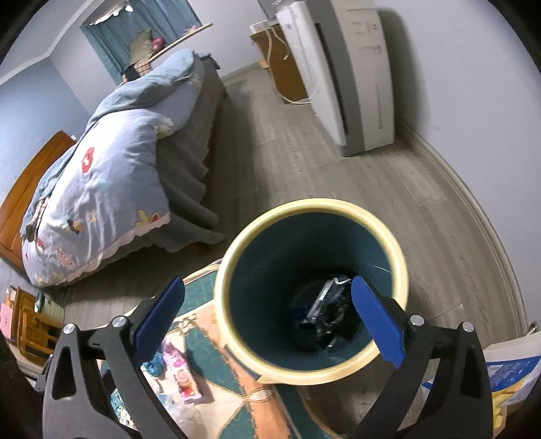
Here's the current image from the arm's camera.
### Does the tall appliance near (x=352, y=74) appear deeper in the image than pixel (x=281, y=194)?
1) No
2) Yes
1

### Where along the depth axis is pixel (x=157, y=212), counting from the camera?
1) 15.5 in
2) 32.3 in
1

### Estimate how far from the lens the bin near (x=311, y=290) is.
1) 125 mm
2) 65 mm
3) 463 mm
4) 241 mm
3

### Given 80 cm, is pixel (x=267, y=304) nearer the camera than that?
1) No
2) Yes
2

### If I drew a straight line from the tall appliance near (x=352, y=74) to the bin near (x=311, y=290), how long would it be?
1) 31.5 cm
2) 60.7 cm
2

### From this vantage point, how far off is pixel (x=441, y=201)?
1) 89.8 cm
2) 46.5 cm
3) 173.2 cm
2

